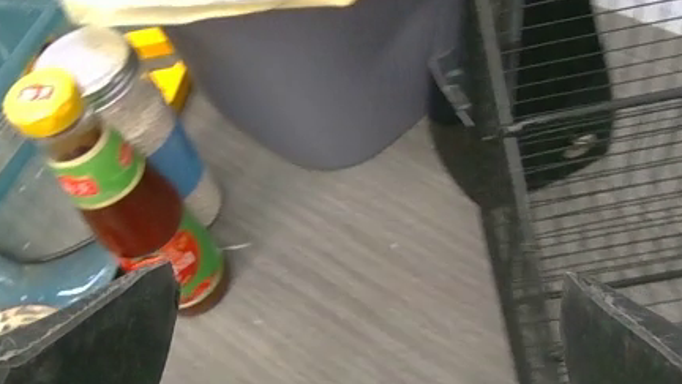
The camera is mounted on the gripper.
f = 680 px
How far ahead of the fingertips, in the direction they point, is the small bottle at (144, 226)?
0.143 m
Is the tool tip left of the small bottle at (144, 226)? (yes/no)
No
